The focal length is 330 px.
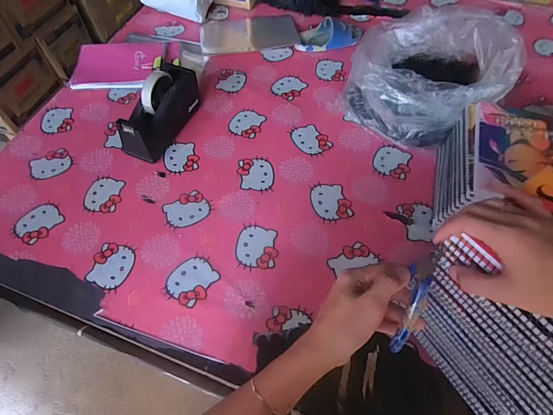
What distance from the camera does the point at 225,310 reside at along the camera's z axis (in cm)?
52.8

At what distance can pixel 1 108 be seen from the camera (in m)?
1.755

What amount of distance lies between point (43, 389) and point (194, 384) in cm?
116.6

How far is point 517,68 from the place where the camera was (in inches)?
23.83

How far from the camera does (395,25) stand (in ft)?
2.347

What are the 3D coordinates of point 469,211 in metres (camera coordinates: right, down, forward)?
(0.191, 0.004, 0.345)

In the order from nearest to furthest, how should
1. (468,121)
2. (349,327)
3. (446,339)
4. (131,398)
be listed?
1. (349,327)
2. (446,339)
3. (468,121)
4. (131,398)

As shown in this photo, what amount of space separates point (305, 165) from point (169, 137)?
29.8 cm

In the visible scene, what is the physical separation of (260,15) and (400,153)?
0.643m

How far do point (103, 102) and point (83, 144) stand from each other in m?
0.140

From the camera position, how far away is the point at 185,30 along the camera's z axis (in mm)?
950

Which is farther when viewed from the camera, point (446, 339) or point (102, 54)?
point (102, 54)

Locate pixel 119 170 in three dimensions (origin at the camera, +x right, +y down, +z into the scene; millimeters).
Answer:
(-330, -78, 668)

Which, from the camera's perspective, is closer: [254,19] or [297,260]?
[297,260]

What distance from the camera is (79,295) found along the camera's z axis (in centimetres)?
52.4

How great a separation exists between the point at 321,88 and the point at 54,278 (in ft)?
2.282

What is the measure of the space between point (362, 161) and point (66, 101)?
72.8 centimetres

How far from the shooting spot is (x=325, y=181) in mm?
668

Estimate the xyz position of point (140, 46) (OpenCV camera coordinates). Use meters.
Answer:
(-0.391, -0.461, 0.919)

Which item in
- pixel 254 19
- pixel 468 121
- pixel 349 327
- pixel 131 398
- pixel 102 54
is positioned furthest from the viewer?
pixel 131 398

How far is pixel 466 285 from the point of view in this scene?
33.4 centimetres

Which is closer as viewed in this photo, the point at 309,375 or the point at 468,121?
the point at 309,375

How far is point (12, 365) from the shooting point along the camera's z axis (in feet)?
4.096
